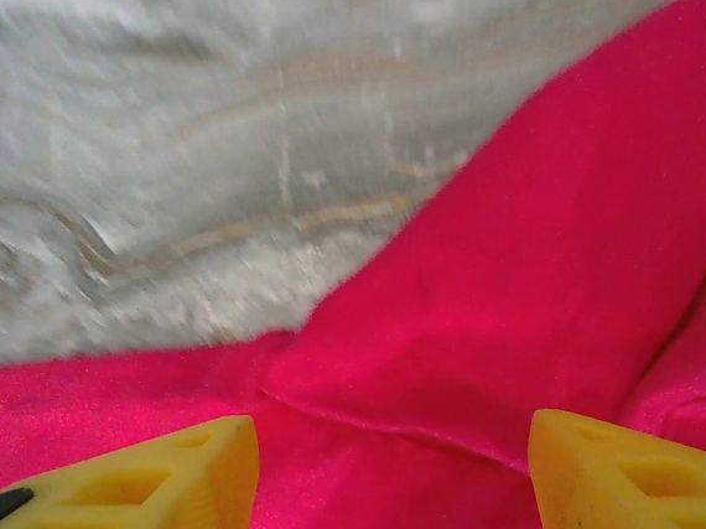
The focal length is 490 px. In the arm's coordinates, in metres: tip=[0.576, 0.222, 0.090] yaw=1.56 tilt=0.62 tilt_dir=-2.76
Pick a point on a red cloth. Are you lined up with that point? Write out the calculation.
Red cloth: at (593, 270)
Spot straight below the gripper: (440, 392)
Error right in the picture ~ 0.045 m
Error up in the picture ~ 0.034 m
Picture right, in the arm's axes = (cos(yaw), sin(yaw)) = (cos(1.56), sin(1.56)) = (0.011, 1.000)
Picture up, in the arm's axes = (-sin(yaw), cos(yaw)) = (-1.000, 0.011)
Move = error right * picture right + error up * picture up = 0.045 * (0.011, 1.000) + 0.034 * (-1.000, 0.011) = (-0.034, 0.045) m
New position = tip + move = (0.576, 0.222) + (-0.034, 0.045) = (0.542, 0.267) m
Length of the move = sqrt((-0.034)**2 + 0.045**2) = 0.056 m
Lined up (within 0.02 m)? 0.056 >= 0.02, so no
